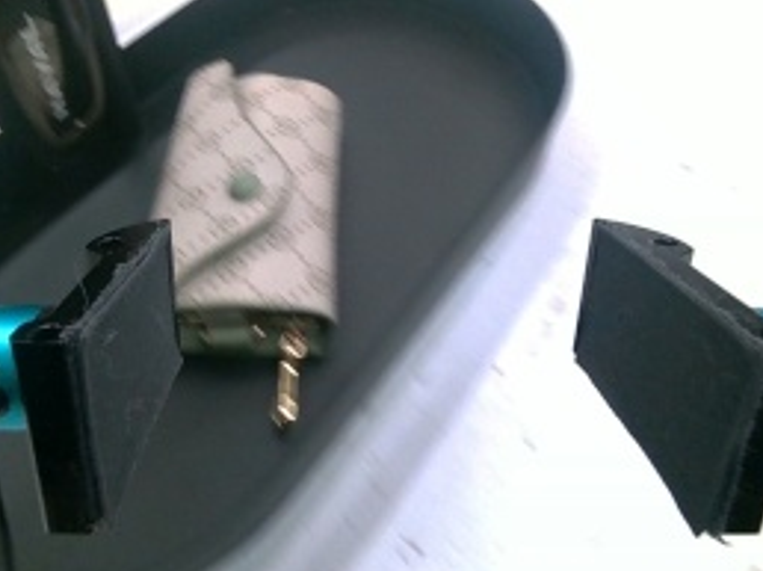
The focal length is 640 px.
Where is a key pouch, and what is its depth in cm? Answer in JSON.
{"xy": [246, 193], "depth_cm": 19.7}
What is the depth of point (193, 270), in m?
0.188
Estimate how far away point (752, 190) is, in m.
0.254
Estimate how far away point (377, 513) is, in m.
0.177
